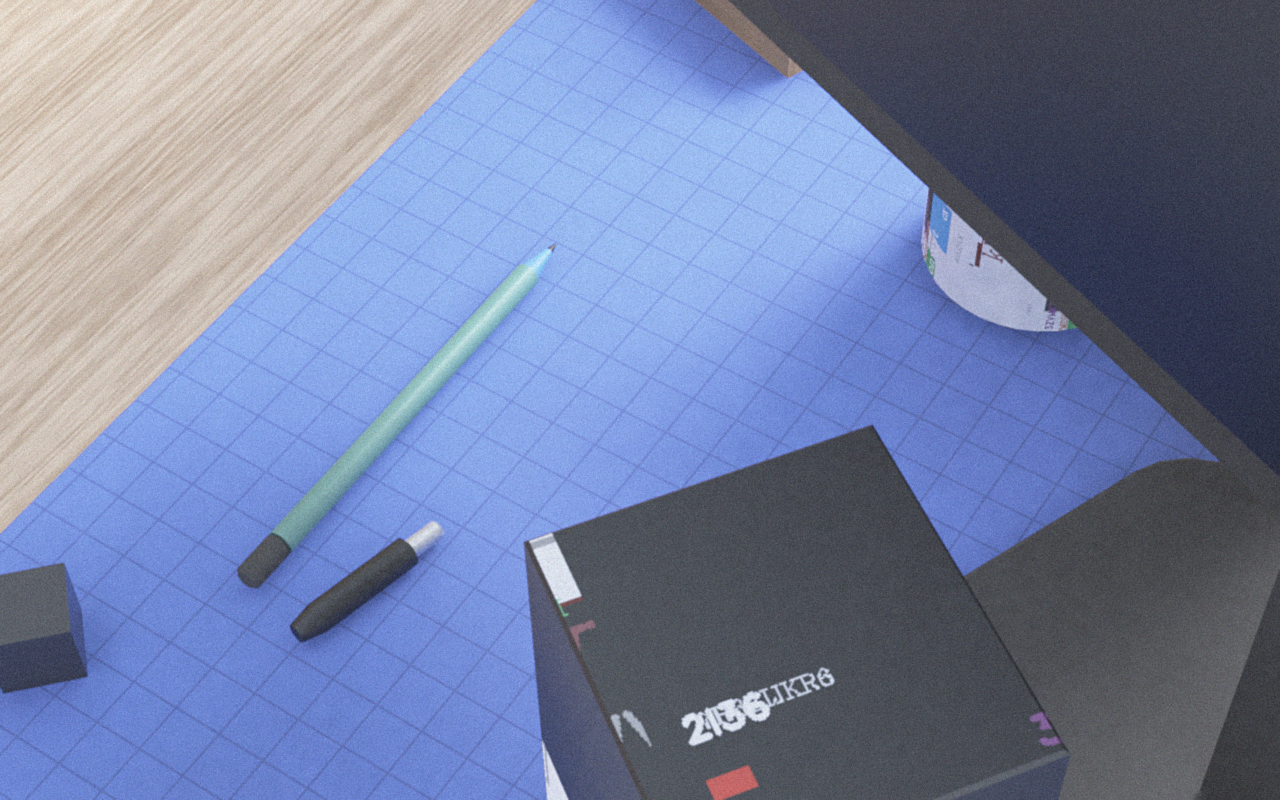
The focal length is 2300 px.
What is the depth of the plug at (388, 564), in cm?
62.3
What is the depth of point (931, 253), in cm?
66.5
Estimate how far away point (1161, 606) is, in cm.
59.2
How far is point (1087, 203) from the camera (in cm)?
46.4
